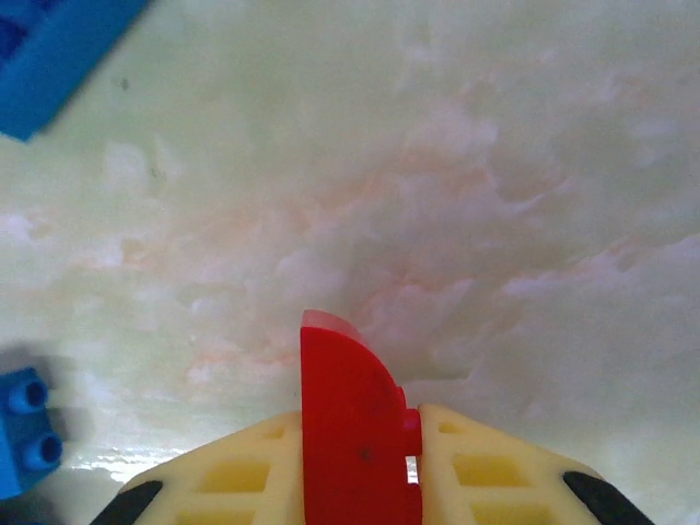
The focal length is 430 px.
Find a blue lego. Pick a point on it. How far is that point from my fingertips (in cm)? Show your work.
Where the fingertips would meet: at (361, 430), depth ≈ 9.3 cm
Blue lego: at (30, 447), depth ≈ 11.5 cm
Forward = object depth − fingertip depth = 11.5 − 9.3 = 2.2 cm
Right of the fingertips ≈ -9.0 cm
Down from the fingertips ≈ 1.4 cm
Distance = √(forward² + right² + down²) = √(2.2² + (-9.0)² + 1.4²) = 9.4 cm
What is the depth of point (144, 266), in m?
0.13
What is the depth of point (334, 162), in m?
0.13
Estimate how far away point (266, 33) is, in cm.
12.7
